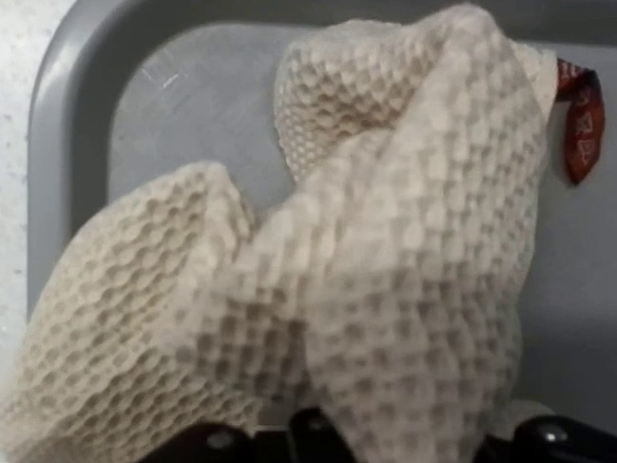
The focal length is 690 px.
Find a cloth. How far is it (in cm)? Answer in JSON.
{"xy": [426, 210], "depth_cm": 12.3}
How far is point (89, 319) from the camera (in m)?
0.149
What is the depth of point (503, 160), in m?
0.131
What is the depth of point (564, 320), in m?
0.218
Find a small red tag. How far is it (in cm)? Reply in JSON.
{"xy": [585, 125], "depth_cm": 20.4}
